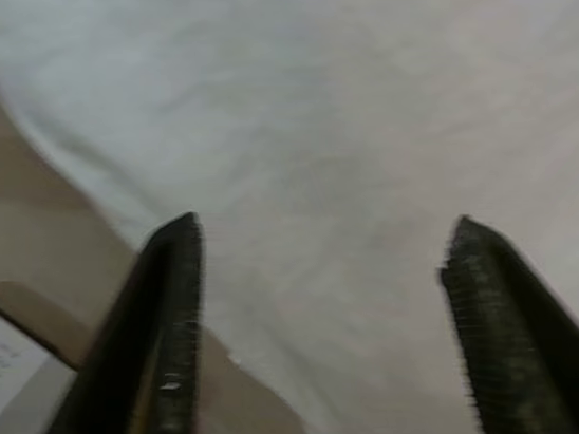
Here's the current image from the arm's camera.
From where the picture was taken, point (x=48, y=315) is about 795 mm away.
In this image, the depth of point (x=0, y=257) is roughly 825 mm.
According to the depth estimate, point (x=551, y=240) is 312 mm from the camera.
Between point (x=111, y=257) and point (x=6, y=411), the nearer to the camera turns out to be point (x=6, y=411).
